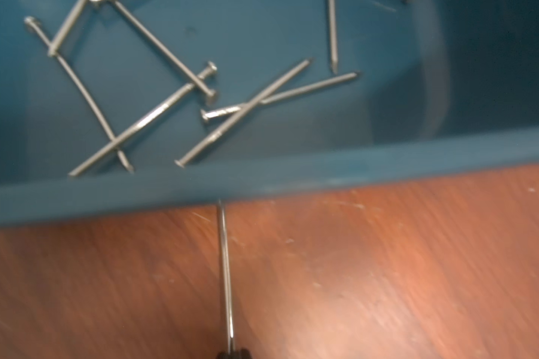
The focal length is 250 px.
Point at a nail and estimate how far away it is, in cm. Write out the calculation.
Position in the image: (253, 102)
Endpoints: (178, 165), (308, 58)
Size in the image = sqrt((308 - 178)^2 + (165 - 58)^2) = 168 px
Actual size ≈ 7.0 cm
Distance from the camera = focal length * actual size / size in the image = 250 * 7.0 / 168 = 10.4 cm
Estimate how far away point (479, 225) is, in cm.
10.9
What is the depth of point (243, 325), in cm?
10.1
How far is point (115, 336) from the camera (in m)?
0.099
